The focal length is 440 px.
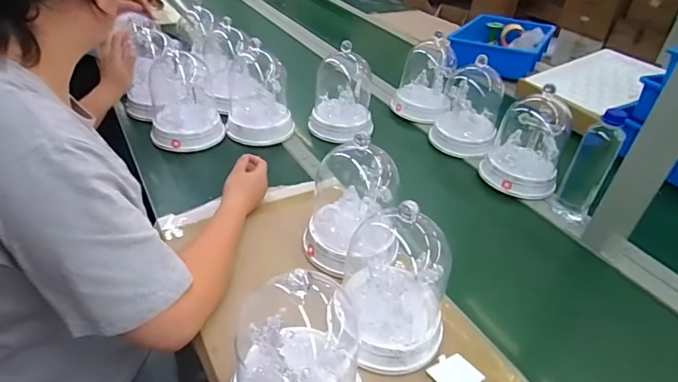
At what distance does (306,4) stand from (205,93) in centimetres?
165.7

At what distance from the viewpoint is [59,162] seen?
0.428 metres

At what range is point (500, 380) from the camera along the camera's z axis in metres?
0.550

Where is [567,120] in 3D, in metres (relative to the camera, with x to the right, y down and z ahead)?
(0.445, -0.137, 0.853)

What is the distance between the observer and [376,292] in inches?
20.89

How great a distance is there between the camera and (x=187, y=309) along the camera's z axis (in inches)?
21.27

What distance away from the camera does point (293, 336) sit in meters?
0.504

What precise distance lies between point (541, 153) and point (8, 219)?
887 millimetres

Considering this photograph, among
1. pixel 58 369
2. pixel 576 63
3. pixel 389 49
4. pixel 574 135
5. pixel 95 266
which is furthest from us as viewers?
pixel 389 49

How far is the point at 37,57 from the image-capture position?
523 millimetres

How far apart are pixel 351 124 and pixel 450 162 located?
250mm

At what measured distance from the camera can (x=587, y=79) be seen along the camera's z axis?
4.100ft

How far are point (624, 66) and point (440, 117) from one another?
683 millimetres

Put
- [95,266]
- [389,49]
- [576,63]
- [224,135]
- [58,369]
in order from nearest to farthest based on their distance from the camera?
[95,266] < [58,369] < [224,135] < [576,63] < [389,49]

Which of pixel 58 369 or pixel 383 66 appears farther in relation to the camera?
pixel 383 66

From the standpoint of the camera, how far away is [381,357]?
21.18 inches

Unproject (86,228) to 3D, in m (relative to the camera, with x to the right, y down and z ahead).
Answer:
(-0.263, 0.039, 0.456)

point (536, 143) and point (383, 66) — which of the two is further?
point (383, 66)

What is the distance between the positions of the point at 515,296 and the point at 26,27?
1.004 meters

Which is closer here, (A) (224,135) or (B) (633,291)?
(B) (633,291)

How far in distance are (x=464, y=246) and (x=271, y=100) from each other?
0.573 metres

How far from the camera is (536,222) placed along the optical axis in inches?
34.45

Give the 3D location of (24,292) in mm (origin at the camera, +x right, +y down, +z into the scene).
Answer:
(-386, 125, 537)
